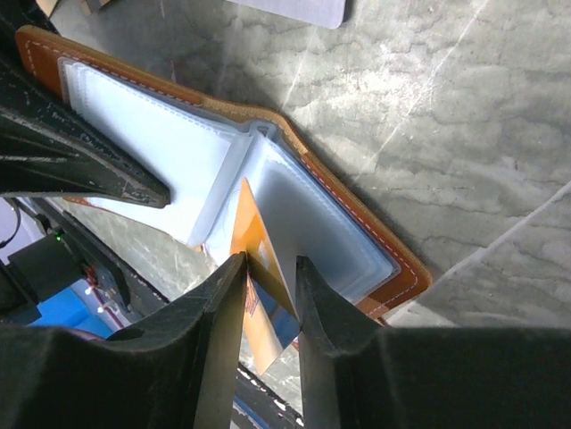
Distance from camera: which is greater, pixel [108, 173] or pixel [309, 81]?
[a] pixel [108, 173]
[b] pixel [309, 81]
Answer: [a]
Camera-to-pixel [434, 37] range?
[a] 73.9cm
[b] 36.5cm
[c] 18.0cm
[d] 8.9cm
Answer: [d]
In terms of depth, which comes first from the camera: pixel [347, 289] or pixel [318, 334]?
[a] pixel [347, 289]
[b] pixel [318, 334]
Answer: [b]
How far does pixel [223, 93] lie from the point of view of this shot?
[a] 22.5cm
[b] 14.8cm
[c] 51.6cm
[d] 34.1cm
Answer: [b]
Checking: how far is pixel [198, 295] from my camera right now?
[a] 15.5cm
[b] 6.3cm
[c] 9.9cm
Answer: [c]
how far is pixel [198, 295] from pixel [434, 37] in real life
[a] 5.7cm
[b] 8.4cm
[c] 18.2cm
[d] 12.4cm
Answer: [b]
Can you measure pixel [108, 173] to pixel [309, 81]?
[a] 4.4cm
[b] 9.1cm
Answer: [b]
